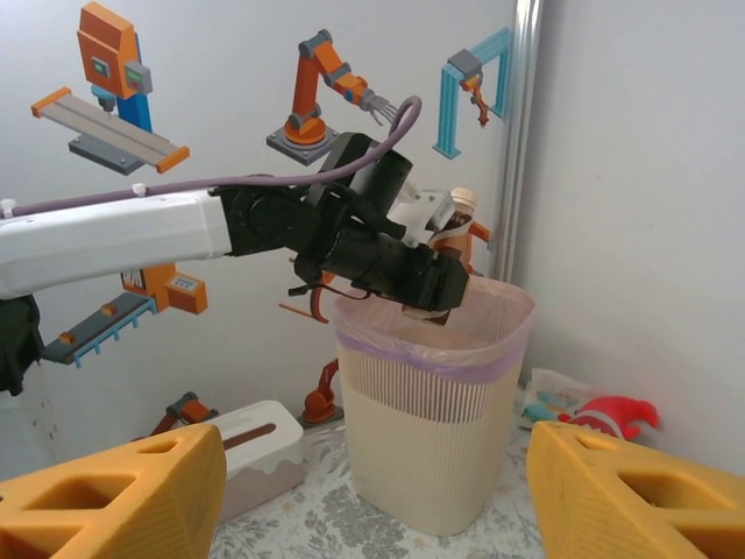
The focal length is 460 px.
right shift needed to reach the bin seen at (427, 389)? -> yes
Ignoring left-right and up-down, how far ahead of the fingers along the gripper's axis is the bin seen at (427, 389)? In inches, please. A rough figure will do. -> around 14 inches
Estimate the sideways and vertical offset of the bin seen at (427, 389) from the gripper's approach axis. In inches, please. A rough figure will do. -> 2 inches to the right / 11 inches down
